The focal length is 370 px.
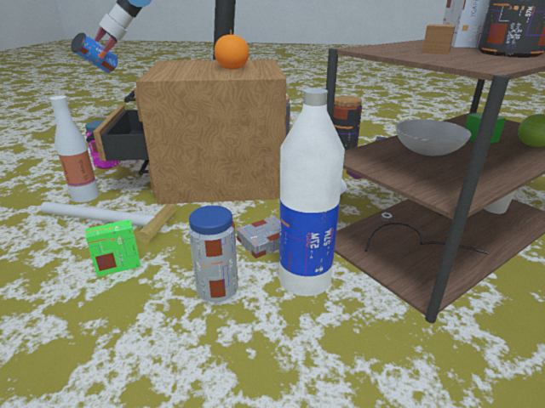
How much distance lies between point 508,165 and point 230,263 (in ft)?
1.55

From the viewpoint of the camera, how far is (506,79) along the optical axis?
376 mm

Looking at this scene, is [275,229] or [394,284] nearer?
[394,284]

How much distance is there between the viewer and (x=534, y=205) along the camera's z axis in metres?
0.85

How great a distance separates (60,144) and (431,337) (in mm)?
785

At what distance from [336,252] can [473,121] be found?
13.80 inches

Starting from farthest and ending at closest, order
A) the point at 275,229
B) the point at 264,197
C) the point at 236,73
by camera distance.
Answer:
the point at 264,197 > the point at 236,73 > the point at 275,229

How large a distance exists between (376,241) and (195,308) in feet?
1.17

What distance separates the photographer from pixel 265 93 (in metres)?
0.75

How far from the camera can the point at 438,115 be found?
1461mm

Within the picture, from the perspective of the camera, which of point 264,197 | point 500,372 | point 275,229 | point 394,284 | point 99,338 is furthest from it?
point 264,197

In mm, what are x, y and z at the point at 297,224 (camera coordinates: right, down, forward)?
(36, 30, 534)

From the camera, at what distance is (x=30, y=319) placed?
1.815 feet

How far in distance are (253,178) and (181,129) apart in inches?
7.35

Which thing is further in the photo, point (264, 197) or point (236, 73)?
point (264, 197)

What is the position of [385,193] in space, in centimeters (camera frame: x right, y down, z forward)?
(27.0, -2.5, 89.7)

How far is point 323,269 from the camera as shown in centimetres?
57.6

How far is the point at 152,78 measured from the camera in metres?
0.74

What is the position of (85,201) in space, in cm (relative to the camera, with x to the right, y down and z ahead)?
(-42.9, -0.7, 86.0)

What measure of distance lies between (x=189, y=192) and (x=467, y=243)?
58.1cm

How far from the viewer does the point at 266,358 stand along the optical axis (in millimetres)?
495

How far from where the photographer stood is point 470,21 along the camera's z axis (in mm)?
549
